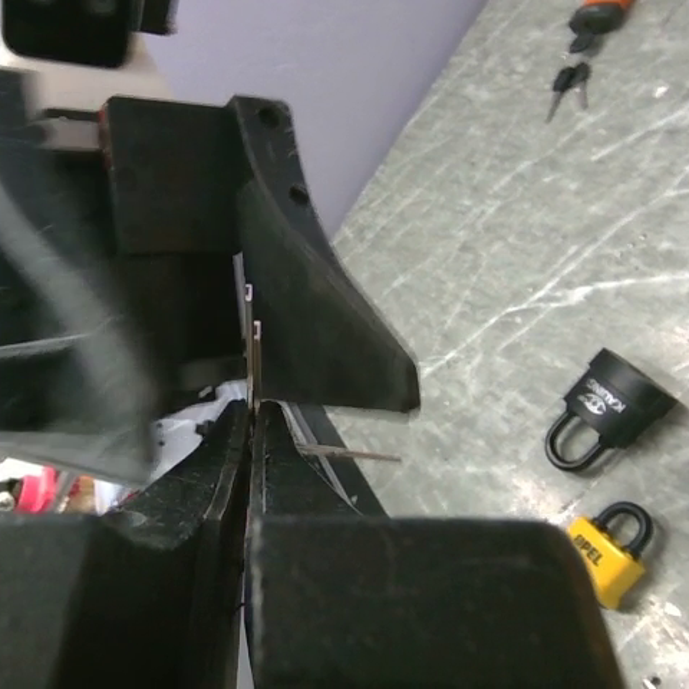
Query: Were the yellow lock exchanged with an item placed at the very middle of the picture, in which direction, right or left, would the yellow lock be carried? Return JSON.
Result: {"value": "left"}
Query: Suppose a robot must pull the black padlock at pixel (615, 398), not push it, so it lines up with the image centre. Which side of the black padlock should the gripper hold, right or left? Return JSON.
Result: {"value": "left"}
